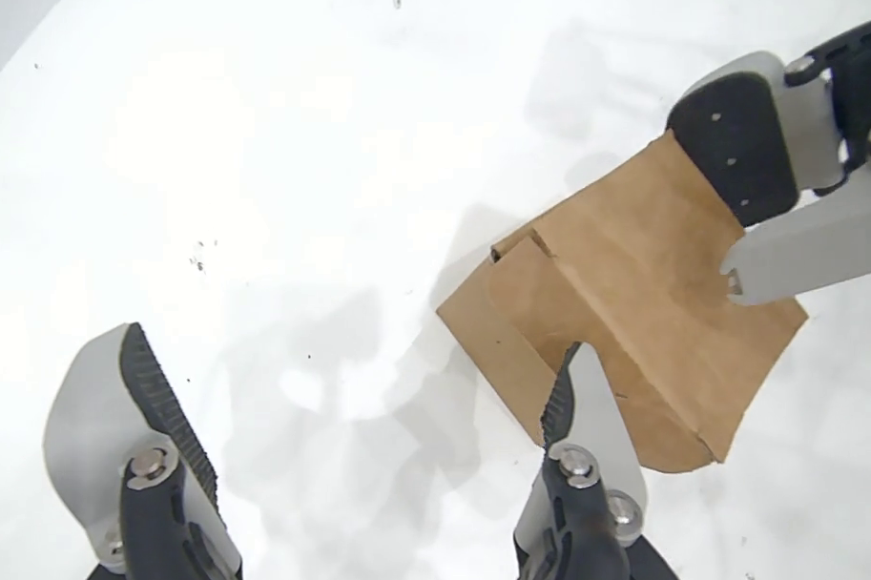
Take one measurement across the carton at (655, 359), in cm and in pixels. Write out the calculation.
Actual size ≈ 8.4 cm
Endpoints: (546, 211), (726, 454)
Size in the image = √((726 - 546)² + (454 - 211)²) = 302 px
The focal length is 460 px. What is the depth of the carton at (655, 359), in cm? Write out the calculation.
Depth = focal length × actual size / size in the image = 460 × 8.4 / 302 = 12.8 cm
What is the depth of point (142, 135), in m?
0.213
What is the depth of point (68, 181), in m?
0.206
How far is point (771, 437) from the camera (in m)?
0.228
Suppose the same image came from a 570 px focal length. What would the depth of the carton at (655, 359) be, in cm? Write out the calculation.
Depth = focal length × actual size / size in the image = 570 × 8.4 / 302 = 15.9 cm
